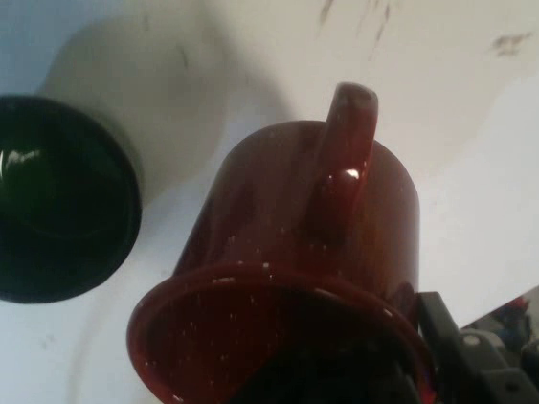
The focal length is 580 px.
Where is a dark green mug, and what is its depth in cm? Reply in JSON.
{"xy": [58, 199], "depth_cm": 31.7}
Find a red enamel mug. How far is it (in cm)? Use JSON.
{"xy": [296, 278], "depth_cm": 13.6}
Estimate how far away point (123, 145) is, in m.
0.32
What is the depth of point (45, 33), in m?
0.30
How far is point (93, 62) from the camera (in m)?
0.31
